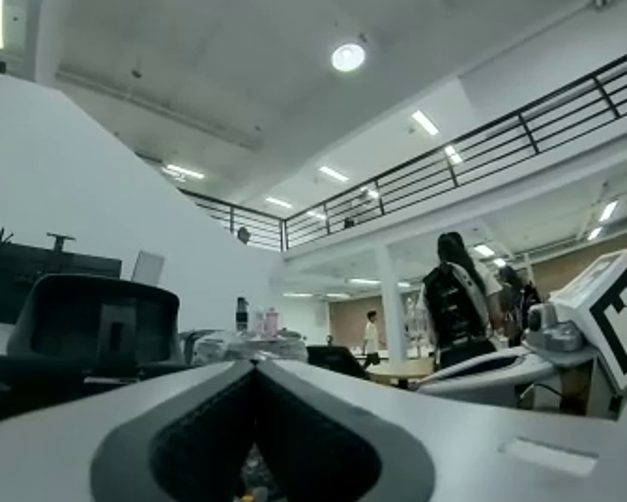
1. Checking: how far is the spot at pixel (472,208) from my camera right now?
3.84 m
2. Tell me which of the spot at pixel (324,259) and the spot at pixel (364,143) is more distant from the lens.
The spot at pixel (364,143)
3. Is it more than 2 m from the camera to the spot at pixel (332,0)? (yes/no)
Yes
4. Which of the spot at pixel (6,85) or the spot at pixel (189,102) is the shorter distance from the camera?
The spot at pixel (6,85)
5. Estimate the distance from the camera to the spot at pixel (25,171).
1.75 m
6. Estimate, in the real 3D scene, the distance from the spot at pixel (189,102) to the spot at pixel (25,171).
4.58 m
